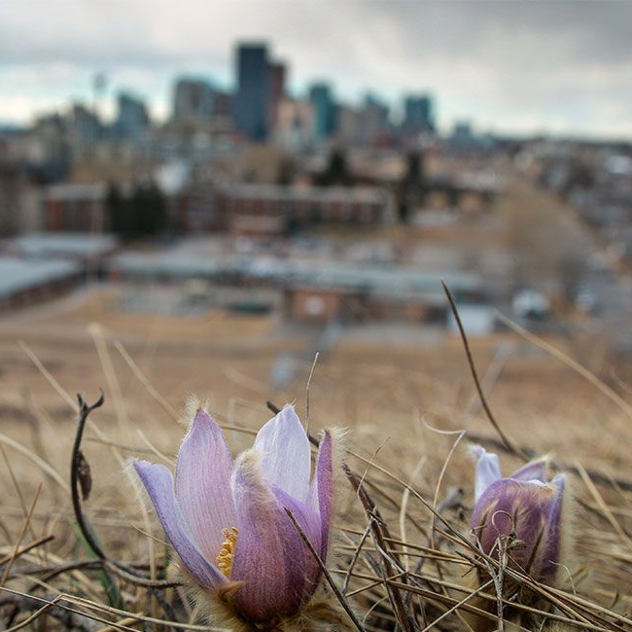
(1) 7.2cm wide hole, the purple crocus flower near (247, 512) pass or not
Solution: yes
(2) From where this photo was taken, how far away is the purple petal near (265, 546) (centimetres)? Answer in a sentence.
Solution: The camera is separated from the purple petal near (265, 546) by 23.5cm.
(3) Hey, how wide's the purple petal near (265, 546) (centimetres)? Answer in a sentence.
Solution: The width across the purple petal near (265, 546) works out to 1.3cm.
